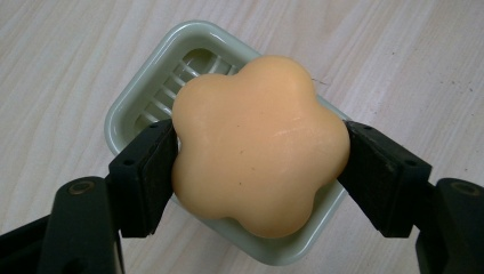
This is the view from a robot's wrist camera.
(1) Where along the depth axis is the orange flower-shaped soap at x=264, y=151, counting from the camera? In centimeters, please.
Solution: 8.0 centimeters
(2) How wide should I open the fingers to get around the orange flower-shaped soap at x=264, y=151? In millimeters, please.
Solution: 58 millimeters
